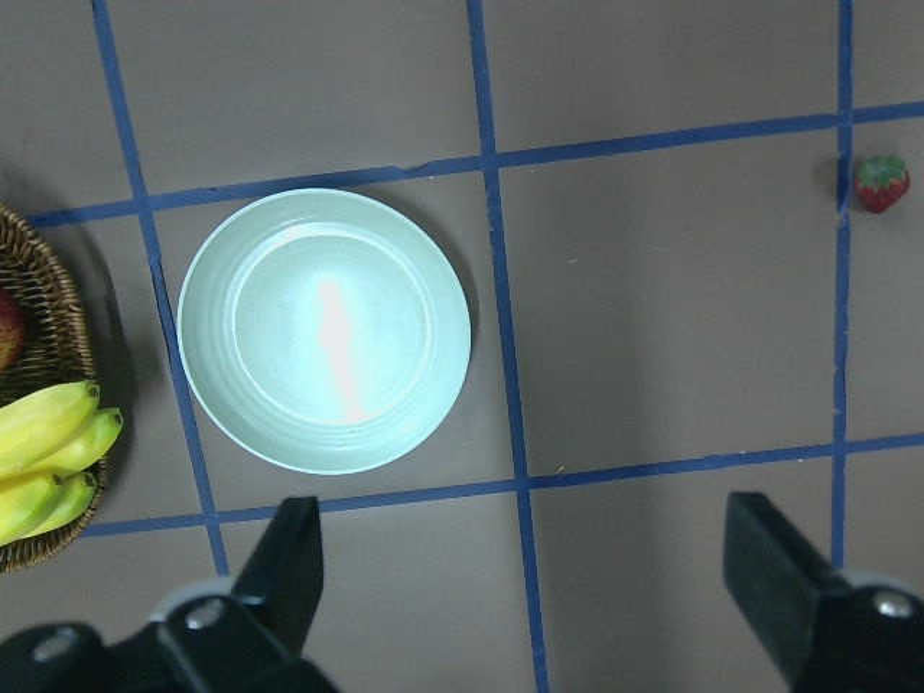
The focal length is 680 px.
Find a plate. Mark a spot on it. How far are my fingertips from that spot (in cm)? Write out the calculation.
Where the fingertips would meet: pixel (521, 508), depth ≈ 15.9 cm
Plate: pixel (325, 328), depth ≈ 47.4 cm
Forward = object depth - fingertip depth = 47.4 - 15.9 = 31.5 cm
Right of the fingertips ≈ -11.5 cm
Down from the fingertips ≈ -5.0 cm
Distance = √(forward² + right² + down²) = √(31.5² + (-11.5)² + (-5.0)²) = 33.9 cm
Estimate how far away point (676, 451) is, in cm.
50.4
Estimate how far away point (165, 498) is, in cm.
51.1
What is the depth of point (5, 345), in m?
0.43
